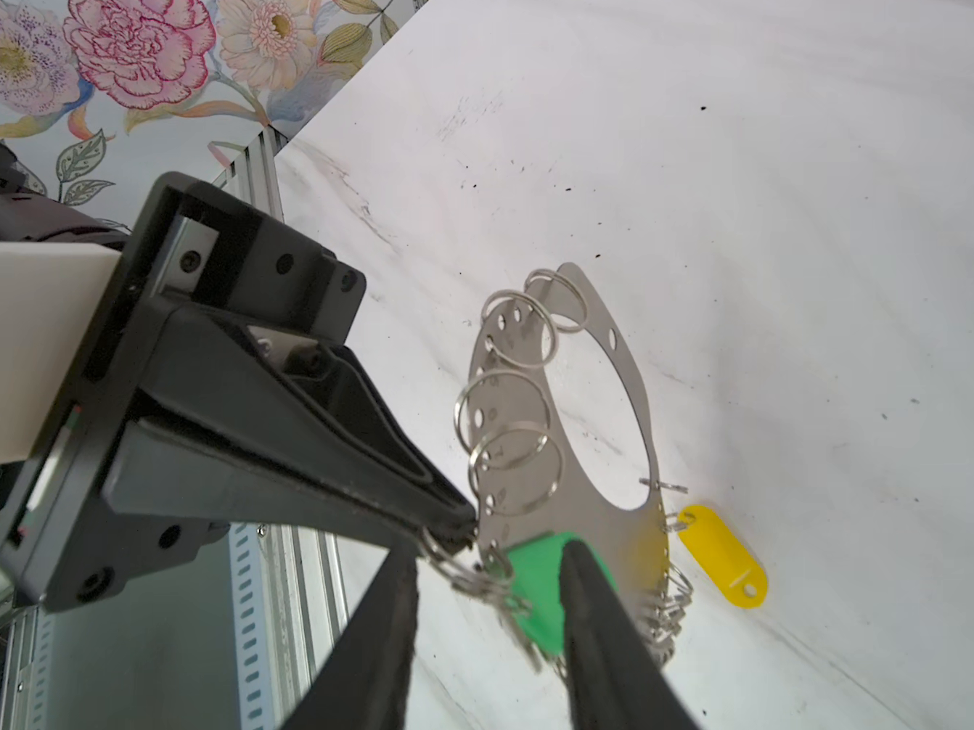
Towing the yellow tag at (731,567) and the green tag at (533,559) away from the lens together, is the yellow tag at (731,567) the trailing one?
no
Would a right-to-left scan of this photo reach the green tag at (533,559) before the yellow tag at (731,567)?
no
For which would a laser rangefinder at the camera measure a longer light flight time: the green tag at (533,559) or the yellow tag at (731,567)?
the yellow tag
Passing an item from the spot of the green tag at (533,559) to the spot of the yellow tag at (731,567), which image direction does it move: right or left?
right
